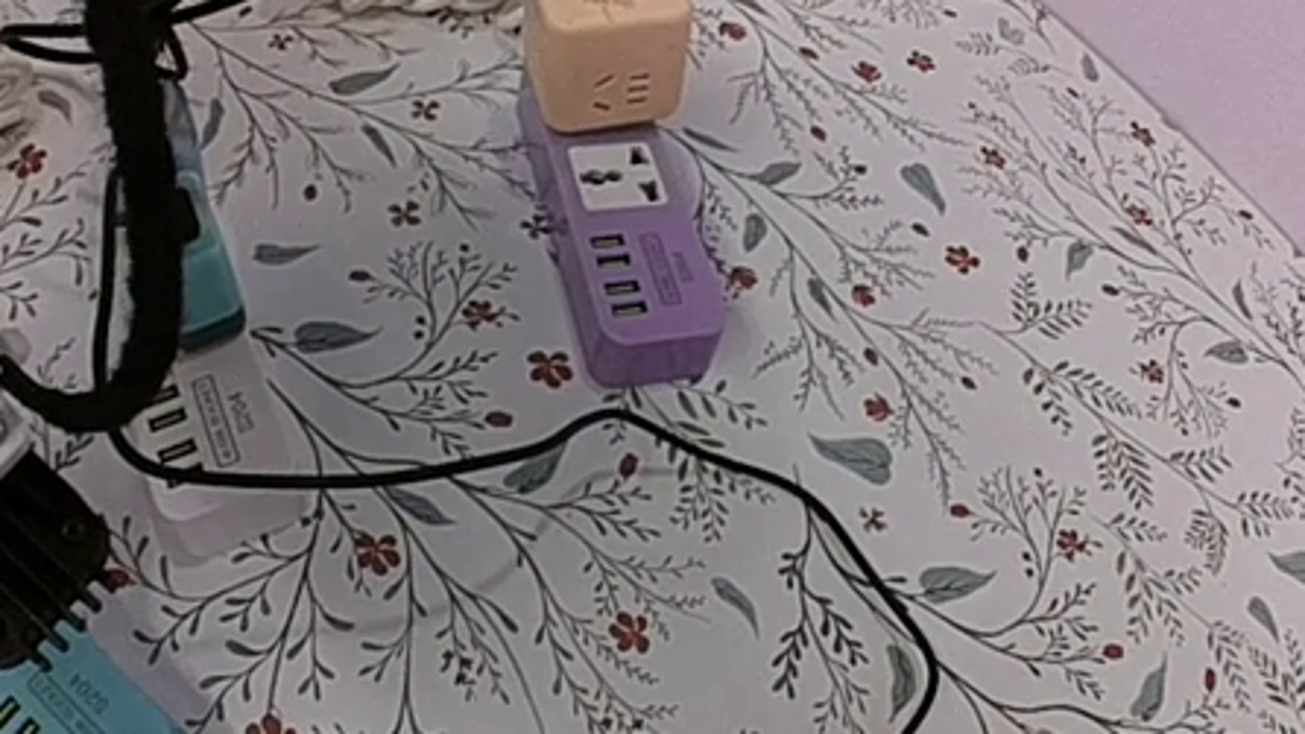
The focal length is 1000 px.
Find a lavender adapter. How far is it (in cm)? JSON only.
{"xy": [639, 276], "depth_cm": 36.4}
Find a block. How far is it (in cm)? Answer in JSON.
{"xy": [607, 1], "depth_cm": 35.0}
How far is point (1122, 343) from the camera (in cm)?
44.2
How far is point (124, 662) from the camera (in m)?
0.277
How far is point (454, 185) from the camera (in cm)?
40.7
